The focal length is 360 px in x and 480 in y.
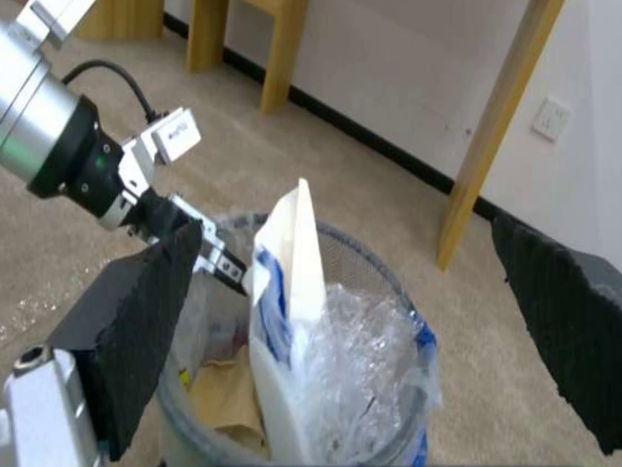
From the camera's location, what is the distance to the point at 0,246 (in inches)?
23.26

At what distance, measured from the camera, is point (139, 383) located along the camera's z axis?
0.086 m

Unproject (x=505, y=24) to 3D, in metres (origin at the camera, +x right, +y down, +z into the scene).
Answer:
(0.665, -0.535, 1.204)

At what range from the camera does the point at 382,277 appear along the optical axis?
0.365 m

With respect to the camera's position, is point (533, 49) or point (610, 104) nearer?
point (533, 49)

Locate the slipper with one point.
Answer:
(295, 262)

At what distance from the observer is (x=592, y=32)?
1114 mm

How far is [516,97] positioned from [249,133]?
77.6 cm

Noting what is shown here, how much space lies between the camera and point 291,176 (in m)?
1.087

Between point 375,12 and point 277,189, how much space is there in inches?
28.68

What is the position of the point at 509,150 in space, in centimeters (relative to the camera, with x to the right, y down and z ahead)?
(72.5, -22.7, 129.1)

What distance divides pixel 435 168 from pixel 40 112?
4.430 ft

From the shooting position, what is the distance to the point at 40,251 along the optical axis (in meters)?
0.608

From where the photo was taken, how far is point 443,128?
1362mm

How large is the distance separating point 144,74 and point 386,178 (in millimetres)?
895

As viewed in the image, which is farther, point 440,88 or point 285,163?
point 440,88

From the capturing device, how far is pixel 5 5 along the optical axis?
4.166 feet
